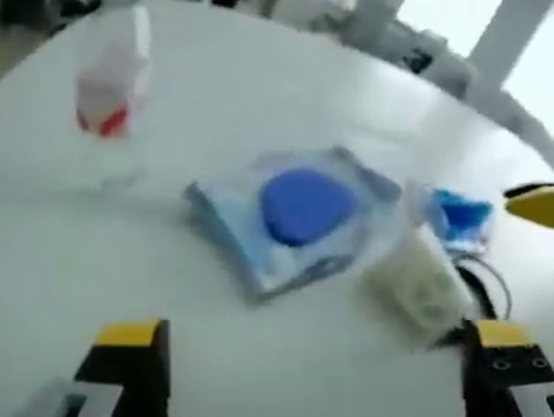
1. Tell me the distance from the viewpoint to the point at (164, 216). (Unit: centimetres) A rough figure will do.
I'd say 23 cm.
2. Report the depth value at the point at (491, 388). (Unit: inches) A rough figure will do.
I'd say 2 in.
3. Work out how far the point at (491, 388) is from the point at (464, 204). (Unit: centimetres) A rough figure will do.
My estimate is 33 cm.
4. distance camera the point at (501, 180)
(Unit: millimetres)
Depth: 598 mm.
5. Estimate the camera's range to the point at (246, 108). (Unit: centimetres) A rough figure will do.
That's 38 cm.
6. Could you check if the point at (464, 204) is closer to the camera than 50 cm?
yes
